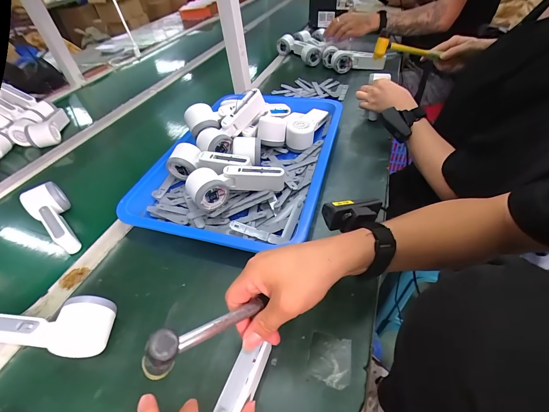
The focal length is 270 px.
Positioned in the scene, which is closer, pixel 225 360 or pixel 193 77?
pixel 225 360

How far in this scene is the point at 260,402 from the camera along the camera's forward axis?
0.941 ft

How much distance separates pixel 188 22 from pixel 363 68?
1800 mm

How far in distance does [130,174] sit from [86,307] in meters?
1.121

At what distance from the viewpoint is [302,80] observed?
855mm

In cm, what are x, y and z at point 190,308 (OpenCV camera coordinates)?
(-11.2, 13.6, 36.3)

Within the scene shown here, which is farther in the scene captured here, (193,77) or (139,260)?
(193,77)

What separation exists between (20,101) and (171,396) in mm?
985

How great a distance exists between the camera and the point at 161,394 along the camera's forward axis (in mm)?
290

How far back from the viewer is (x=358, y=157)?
570 millimetres

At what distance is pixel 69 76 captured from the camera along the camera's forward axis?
105.7cm

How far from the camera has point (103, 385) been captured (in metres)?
0.309

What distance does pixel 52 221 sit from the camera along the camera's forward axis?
0.445 m

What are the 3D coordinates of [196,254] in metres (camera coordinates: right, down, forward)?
(-0.123, 0.076, 0.427)

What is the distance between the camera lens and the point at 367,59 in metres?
0.875

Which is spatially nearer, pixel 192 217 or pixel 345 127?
pixel 192 217

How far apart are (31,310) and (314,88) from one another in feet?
2.639

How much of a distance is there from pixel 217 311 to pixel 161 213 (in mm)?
205

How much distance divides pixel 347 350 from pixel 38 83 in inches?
55.21

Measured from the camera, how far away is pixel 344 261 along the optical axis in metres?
0.265

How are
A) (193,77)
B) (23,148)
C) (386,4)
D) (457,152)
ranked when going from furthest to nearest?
(386,4), (193,77), (23,148), (457,152)

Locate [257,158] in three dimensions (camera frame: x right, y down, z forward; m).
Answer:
(-0.035, -0.099, 0.568)

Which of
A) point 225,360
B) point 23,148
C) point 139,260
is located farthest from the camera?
point 23,148
